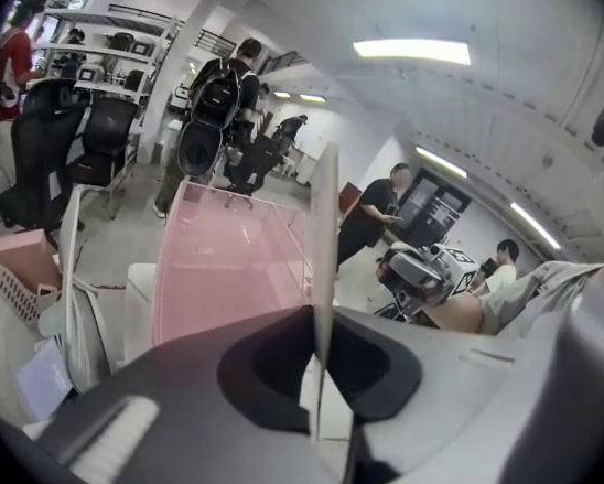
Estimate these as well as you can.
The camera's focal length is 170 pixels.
Q1. depth from camera for point x=317, y=126
A1. 3.8 m.

Q2. depth from camera for point x=442, y=122
A2. 1.8 m.

Q3. depth from camera for point x=322, y=93
A3. 3.4 m.

Q4. depth from camera for point x=446, y=258
A4. 0.2 m.

